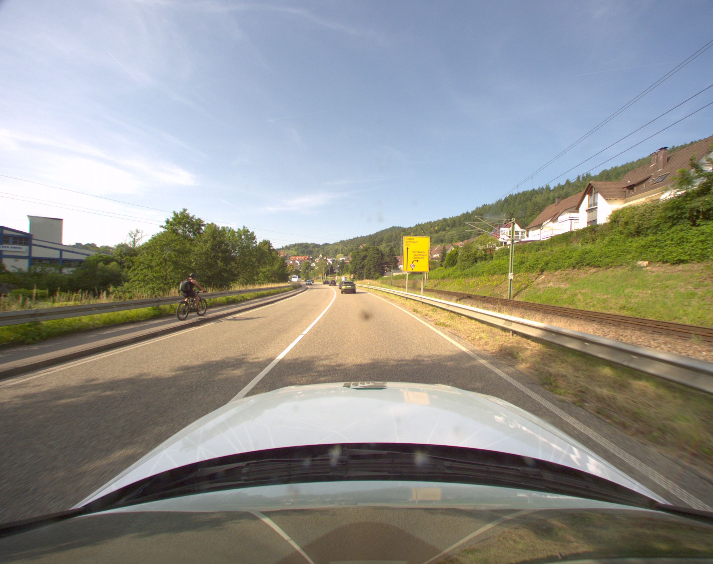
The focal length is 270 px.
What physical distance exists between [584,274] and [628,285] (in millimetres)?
6305

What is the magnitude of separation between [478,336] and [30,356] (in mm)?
9547

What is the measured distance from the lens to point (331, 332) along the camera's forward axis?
804 centimetres

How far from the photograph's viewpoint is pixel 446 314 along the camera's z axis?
9818 mm

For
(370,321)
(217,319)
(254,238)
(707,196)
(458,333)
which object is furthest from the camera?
(254,238)

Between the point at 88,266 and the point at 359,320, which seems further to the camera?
the point at 88,266

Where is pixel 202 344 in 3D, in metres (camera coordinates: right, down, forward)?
(-3.99, 1.59, 6.69)

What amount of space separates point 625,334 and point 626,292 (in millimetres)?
11647

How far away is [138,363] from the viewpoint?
5.21m

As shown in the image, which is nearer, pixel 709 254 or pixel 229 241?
pixel 709 254

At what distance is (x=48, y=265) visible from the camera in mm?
57917

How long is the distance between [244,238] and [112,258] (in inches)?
2015

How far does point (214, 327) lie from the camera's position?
30.3 ft

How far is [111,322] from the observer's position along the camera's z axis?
27.3 ft

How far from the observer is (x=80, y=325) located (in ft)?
23.8

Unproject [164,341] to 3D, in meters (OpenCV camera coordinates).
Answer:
(-5.37, 1.63, 7.27)

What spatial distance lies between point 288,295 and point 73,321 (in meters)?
19.3

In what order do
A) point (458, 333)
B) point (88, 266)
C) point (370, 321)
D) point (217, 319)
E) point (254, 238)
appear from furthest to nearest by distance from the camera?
point (88, 266), point (254, 238), point (217, 319), point (370, 321), point (458, 333)

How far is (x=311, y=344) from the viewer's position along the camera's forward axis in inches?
260

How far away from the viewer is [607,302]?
1547 centimetres

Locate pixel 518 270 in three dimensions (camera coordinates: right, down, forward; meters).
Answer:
(19.55, -1.21, 33.17)

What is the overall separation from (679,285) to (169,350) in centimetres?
2174

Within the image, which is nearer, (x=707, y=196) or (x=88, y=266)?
(x=707, y=196)
